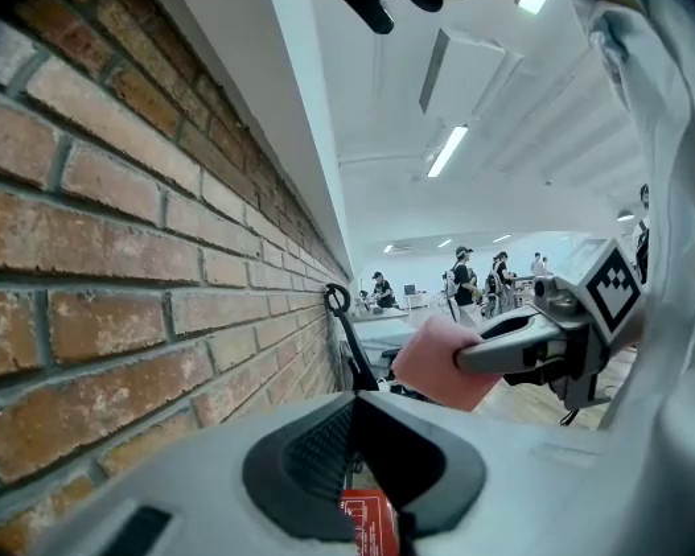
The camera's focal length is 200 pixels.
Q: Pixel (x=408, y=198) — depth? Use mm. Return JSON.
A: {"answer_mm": 3669}
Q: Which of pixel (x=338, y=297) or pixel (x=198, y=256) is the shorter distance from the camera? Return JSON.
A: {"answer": "pixel (x=198, y=256)"}
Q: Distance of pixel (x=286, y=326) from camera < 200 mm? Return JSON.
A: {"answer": false}
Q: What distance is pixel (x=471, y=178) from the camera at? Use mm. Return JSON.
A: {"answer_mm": 3361}
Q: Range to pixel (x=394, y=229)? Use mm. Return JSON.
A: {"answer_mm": 3848}
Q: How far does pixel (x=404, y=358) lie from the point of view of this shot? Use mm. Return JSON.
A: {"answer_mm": 201}
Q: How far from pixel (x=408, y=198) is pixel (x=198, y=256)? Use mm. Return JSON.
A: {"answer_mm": 4002}
